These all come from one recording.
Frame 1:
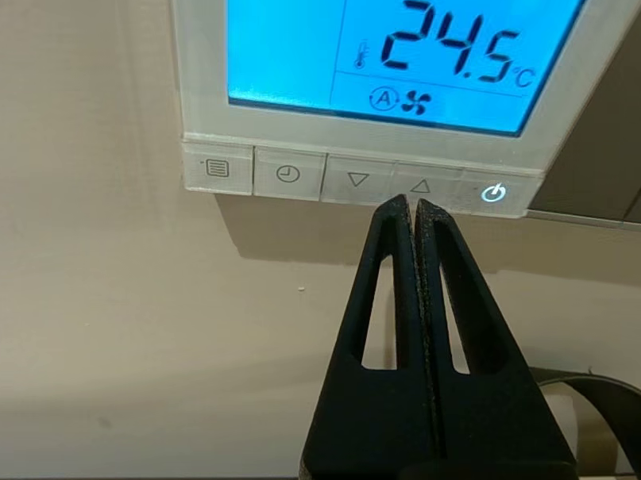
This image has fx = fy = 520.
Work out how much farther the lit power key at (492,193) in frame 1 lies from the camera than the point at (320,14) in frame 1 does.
0.030 meters
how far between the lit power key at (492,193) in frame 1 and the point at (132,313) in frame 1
0.134 meters
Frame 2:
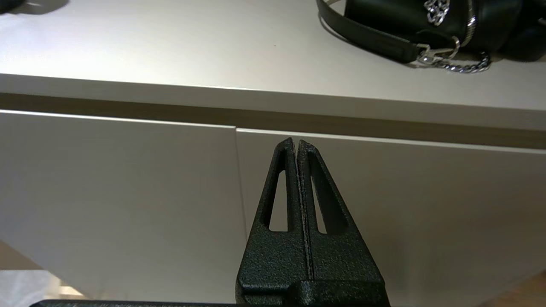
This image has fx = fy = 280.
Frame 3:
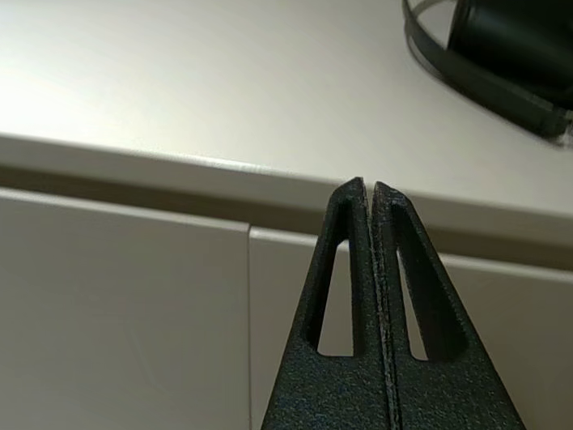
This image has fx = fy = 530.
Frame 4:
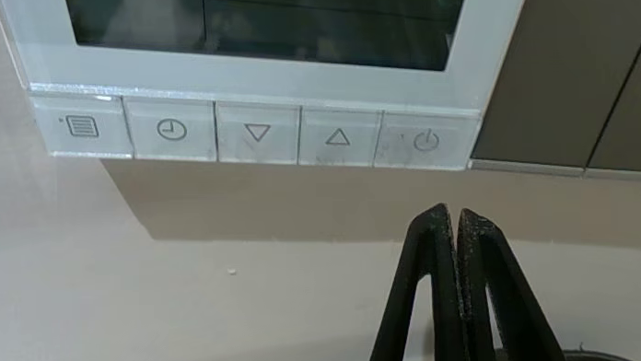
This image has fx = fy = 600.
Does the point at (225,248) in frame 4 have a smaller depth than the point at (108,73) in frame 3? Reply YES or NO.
YES
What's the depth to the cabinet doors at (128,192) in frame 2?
0.398 meters
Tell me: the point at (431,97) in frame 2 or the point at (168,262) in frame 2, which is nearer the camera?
the point at (431,97) in frame 2
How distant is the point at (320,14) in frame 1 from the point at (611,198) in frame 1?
0.088 meters
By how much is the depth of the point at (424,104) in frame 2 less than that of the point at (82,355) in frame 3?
0.202 meters
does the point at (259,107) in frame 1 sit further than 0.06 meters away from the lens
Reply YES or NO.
YES
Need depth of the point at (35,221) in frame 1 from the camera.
0.157 meters
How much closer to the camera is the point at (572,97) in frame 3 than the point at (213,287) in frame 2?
0.326 meters
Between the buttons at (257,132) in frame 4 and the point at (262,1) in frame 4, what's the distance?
0.026 meters
